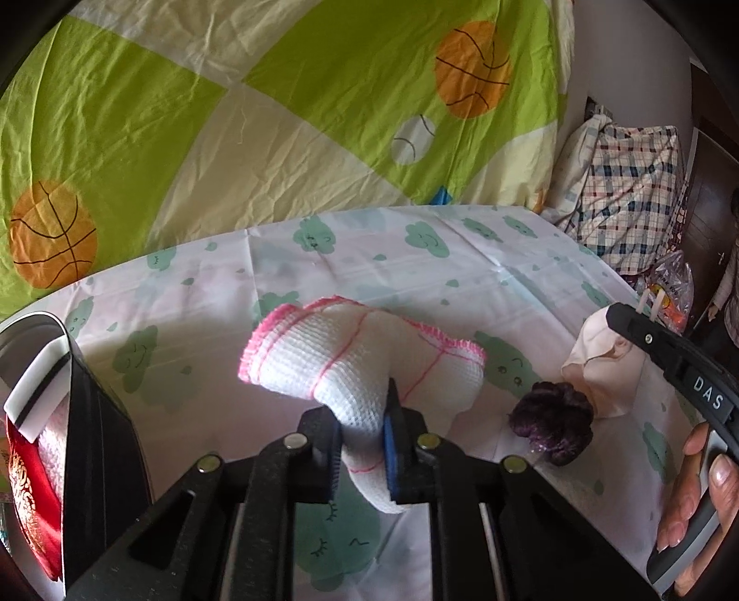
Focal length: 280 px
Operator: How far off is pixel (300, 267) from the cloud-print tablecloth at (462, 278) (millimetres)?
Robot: 153mm
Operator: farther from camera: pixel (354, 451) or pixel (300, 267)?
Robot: pixel (300, 267)
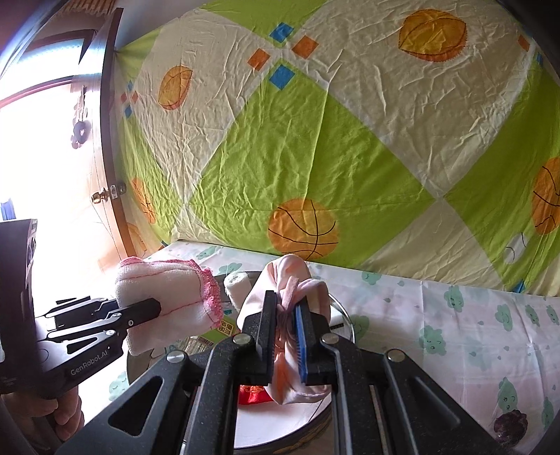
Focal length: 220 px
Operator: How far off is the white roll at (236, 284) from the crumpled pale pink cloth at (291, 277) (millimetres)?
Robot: 178mm
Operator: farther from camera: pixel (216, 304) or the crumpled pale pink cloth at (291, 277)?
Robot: pixel (216, 304)
